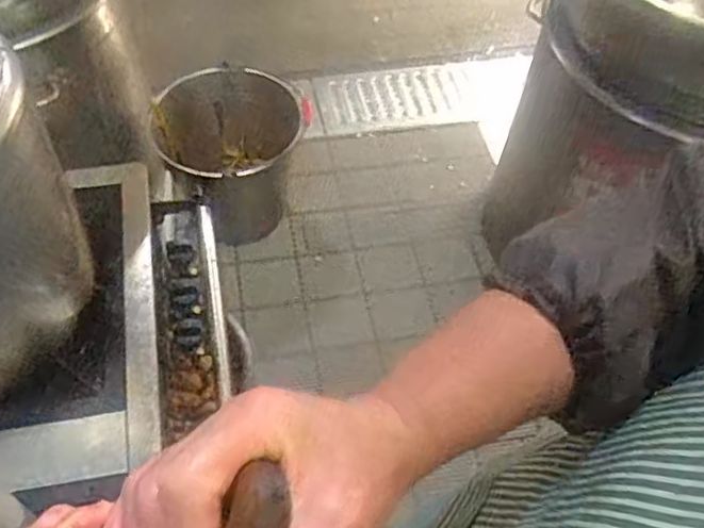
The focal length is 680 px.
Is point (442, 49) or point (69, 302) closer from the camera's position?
point (69, 302)

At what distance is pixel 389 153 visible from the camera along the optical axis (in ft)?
6.680

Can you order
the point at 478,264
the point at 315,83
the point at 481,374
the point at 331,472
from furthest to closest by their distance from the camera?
the point at 315,83
the point at 478,264
the point at 481,374
the point at 331,472

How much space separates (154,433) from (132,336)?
19.1 cm

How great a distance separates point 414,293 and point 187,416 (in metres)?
0.634

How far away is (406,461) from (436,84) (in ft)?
6.824

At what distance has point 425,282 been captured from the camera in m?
1.734

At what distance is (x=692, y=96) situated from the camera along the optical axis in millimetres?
1130

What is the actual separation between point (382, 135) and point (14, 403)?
4.438ft

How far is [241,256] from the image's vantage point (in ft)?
5.691

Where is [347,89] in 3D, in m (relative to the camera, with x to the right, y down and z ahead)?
(-0.014, -0.565, 2.202)

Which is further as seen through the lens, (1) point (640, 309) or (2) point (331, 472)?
(1) point (640, 309)

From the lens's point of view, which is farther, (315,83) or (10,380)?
(315,83)

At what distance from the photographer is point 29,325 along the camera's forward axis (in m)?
1.103

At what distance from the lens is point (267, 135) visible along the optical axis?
1790 millimetres

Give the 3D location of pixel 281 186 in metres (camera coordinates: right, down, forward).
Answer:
(-0.194, -0.213, 1.863)

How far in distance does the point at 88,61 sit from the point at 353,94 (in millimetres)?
919

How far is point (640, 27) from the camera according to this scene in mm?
1262

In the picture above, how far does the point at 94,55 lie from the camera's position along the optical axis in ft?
4.990

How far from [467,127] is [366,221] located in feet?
1.658

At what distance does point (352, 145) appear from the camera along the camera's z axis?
2021 mm

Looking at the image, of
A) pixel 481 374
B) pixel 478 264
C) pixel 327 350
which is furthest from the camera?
pixel 478 264

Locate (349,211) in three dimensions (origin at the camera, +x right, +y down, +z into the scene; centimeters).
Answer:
(-0.6, -14.6, 187.5)
